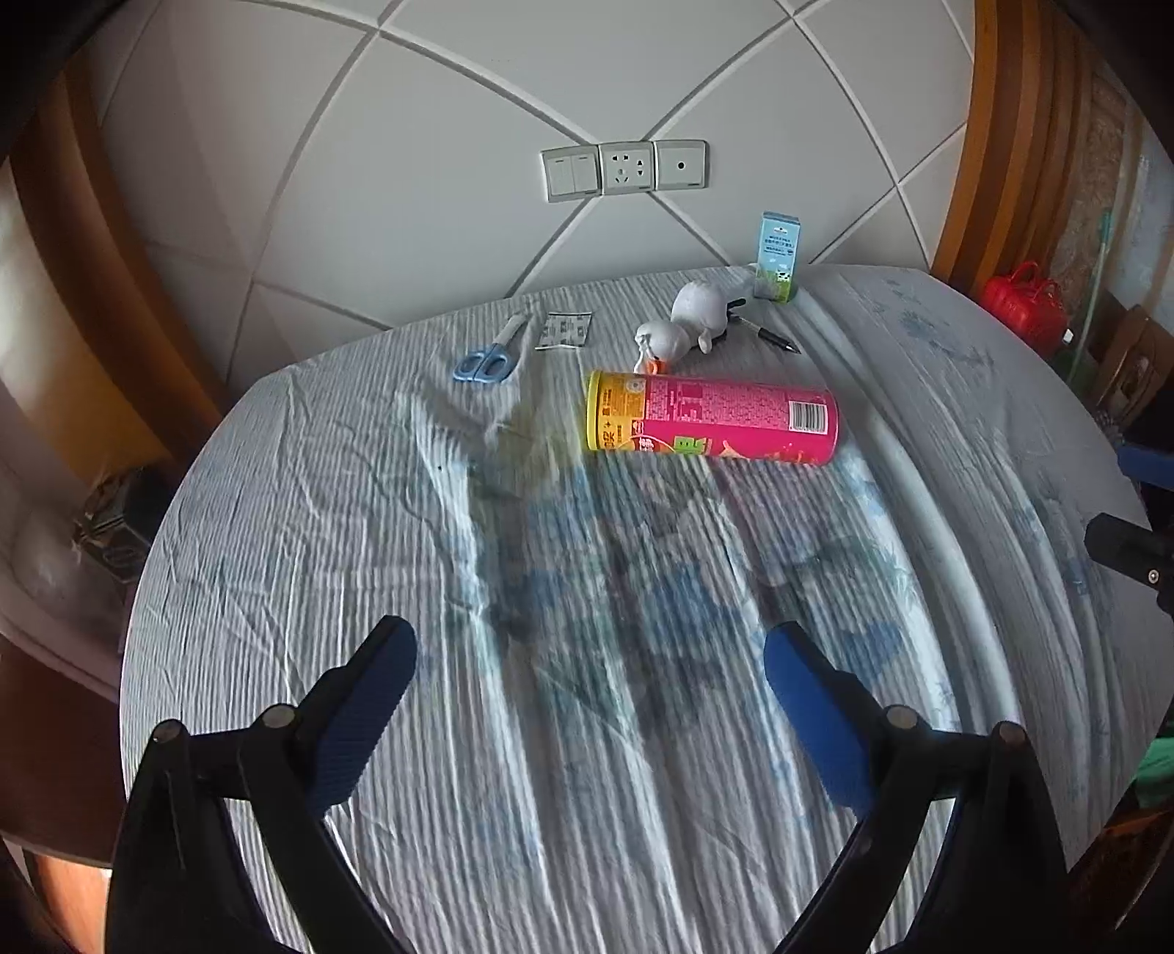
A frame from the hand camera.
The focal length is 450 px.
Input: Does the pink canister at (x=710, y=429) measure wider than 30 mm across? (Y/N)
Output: Y
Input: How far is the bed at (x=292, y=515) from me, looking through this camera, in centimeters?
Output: 39 cm
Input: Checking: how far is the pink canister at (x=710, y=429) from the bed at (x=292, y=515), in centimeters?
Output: 41 cm
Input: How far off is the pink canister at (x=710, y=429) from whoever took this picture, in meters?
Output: 0.34 m
